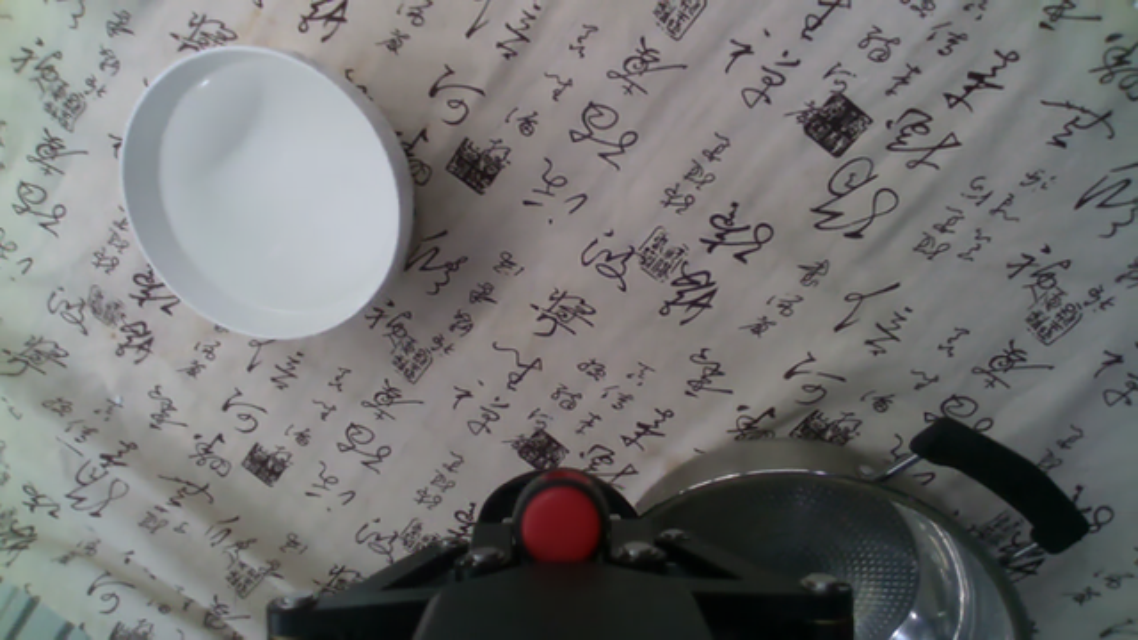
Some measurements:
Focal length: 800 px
[request] With sorted(objs, key=lambda o: -o.x), would the handle appear after or before a detection at the image's centre column?
[reply] Before.
[request] Which side of the bowl @ (267,176) do I nudge, right or left, so it ends up farther from the middle of the image?
[reply] Right.
